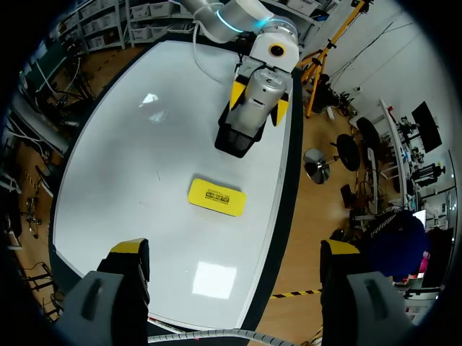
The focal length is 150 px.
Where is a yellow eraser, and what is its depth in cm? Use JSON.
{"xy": [207, 194], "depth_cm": 28.4}
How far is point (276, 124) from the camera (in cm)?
20.9
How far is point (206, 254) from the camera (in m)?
0.28
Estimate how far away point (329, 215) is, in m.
1.31
